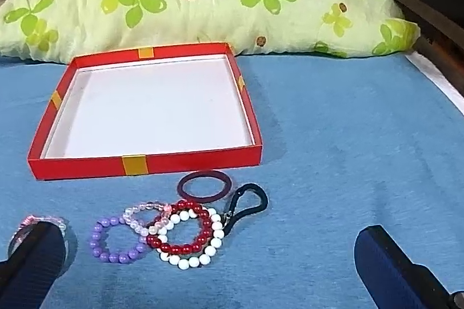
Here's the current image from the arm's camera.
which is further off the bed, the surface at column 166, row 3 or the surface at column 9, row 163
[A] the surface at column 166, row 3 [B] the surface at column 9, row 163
A
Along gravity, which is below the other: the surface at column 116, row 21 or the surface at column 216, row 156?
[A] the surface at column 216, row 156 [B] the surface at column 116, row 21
A
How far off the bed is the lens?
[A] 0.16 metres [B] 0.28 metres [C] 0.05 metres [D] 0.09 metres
B
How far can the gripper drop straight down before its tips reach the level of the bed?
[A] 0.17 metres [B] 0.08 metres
A
